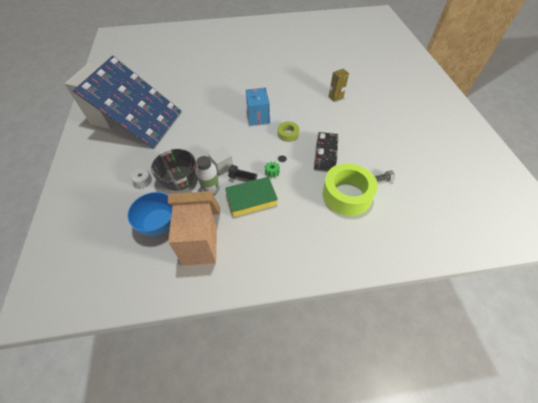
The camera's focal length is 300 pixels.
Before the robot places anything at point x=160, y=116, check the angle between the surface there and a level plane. approx. 40 degrees
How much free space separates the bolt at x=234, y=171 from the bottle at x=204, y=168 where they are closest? approx. 2.5 centimetres
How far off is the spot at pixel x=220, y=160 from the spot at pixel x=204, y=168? approx. 8.0 centimetres
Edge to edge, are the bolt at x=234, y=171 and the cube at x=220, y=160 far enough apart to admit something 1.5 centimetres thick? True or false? false
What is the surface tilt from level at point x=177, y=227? approx. 0 degrees
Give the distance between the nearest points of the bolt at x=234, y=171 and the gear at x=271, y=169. approx. 2.2 centimetres
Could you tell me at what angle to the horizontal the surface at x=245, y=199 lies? approx. 0 degrees
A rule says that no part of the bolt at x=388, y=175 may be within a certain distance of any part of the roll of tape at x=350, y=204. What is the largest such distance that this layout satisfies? approx. 0.7 centimetres
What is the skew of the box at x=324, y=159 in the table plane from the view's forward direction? approx. 10 degrees
